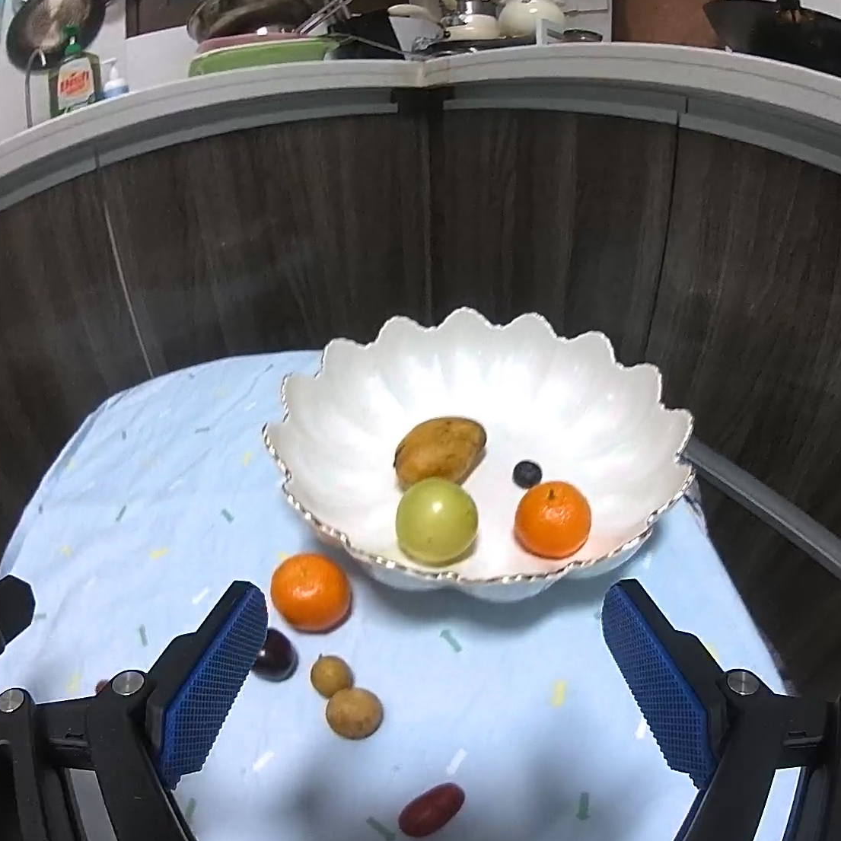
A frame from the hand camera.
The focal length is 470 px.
Is a left pan the correct fix for the orange at [551, 512] being off-centre?
no
Of two statements, 'the orange at [551, 512] is left of the centre' and 'the orange at [551, 512] is right of the centre', which is true, the second or the first?
the second
